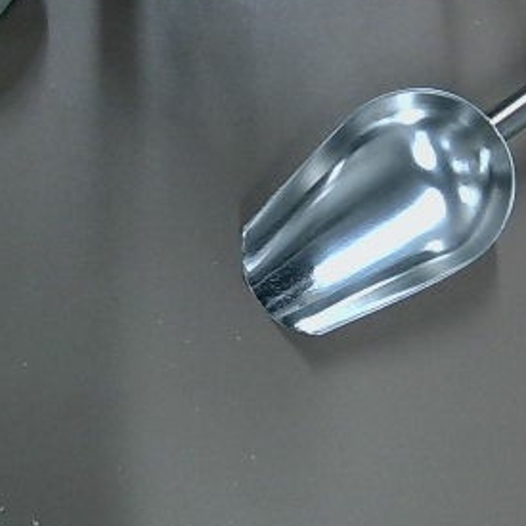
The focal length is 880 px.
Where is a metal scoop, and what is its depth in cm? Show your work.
Location: (402, 197)
Edges: (387, 95), (507, 215)
Apparent span = sqrt((507 - 387)**2 + (215 - 95)**2) = 170 px
Actual span ~ 8.7 cm
Depth = focal length * actual span / apparent span = 880 * 8.7 / 170 = 45.0 cm
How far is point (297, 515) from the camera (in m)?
0.461
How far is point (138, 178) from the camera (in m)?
0.490
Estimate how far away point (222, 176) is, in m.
0.490
